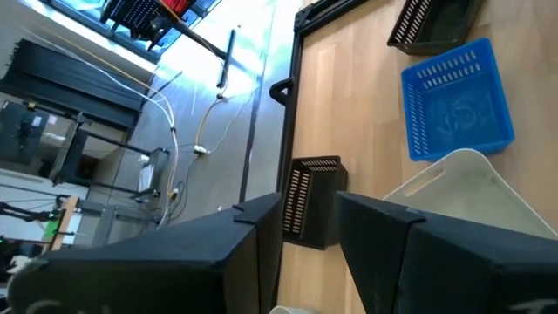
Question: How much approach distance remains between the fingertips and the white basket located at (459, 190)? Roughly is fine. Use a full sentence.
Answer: Depth-wise, along the approach, the white basket located at (459, 190) lies in front of the fingers by 25 cm.

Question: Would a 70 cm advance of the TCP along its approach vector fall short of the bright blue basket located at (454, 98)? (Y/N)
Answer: N.

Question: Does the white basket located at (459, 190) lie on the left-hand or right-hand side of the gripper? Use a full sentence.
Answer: From the hand's current position, the white basket located at (459, 190) is to the right.

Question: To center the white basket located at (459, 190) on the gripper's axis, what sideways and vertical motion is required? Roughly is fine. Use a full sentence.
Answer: The sideways and vertical offset from the gripper's axis to the white basket located at (459, 190) is 23 cm right and 11 cm down.

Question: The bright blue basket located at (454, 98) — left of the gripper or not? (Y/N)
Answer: N.

